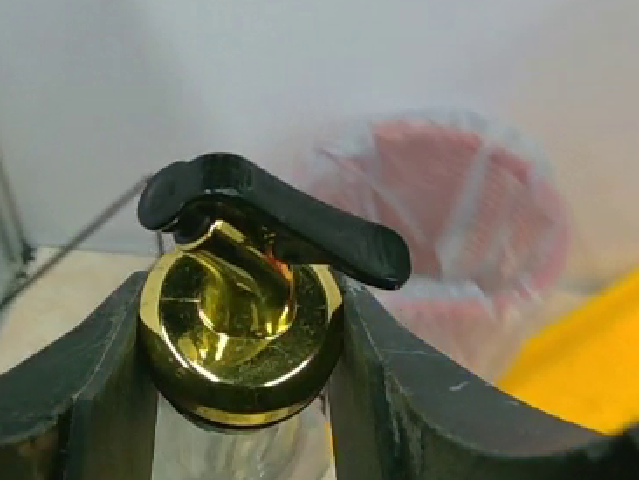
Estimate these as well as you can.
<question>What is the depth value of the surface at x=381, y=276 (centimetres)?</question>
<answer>Around 10.4cm</answer>
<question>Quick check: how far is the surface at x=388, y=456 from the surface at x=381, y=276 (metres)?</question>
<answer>Around 0.029m</answer>
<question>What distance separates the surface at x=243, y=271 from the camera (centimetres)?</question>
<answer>Around 11.2cm</answer>
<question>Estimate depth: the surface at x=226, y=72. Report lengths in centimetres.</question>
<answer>Around 69.9cm</answer>
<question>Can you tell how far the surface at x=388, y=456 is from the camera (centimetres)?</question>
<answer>Around 8.4cm</answer>
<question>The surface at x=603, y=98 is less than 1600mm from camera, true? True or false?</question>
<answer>True</answer>
